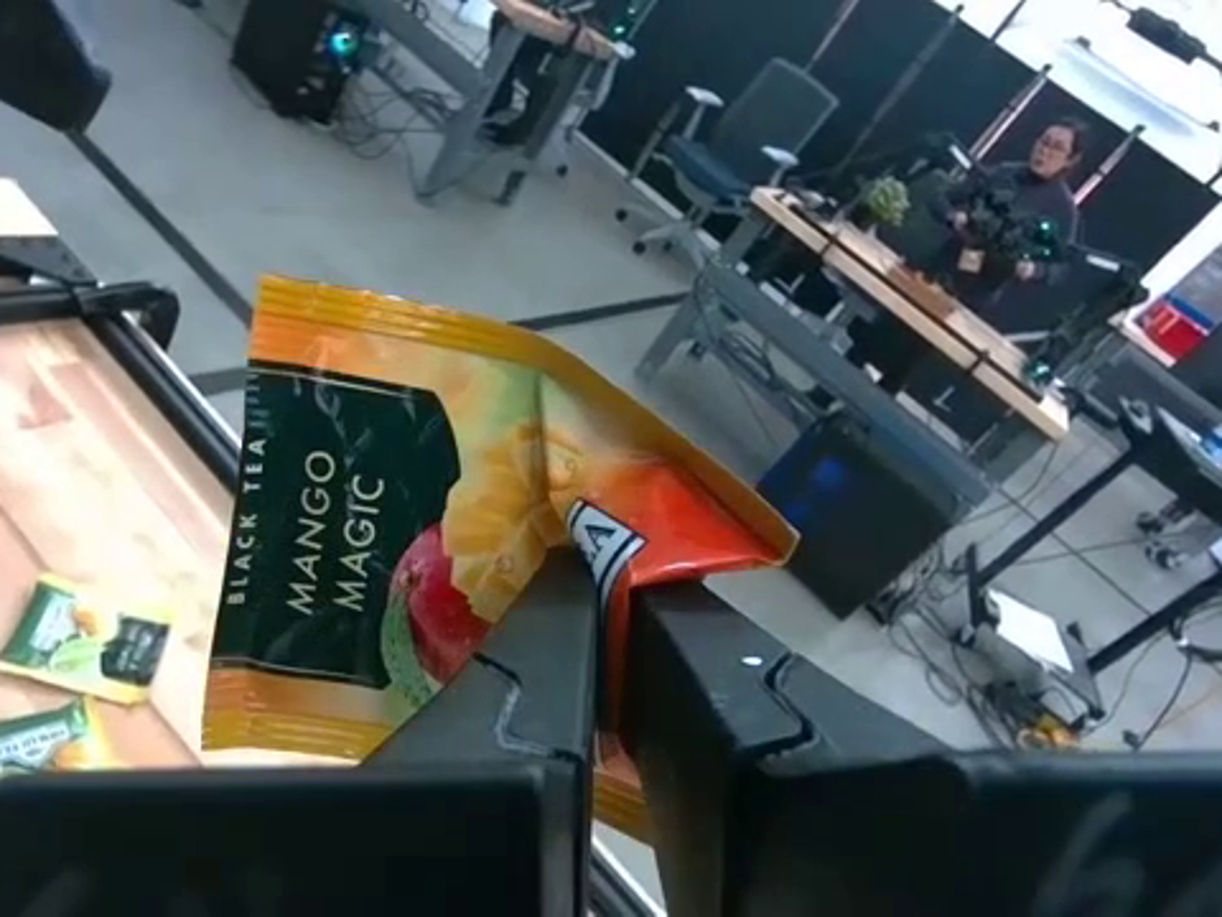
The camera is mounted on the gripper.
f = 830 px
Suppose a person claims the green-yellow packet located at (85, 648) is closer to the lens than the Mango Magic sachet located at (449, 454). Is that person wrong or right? wrong
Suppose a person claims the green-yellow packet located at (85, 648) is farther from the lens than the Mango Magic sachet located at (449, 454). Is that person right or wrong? right
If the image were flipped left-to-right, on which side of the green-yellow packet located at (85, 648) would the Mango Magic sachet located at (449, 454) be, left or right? left
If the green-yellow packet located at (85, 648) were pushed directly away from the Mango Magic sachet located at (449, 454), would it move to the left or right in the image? left
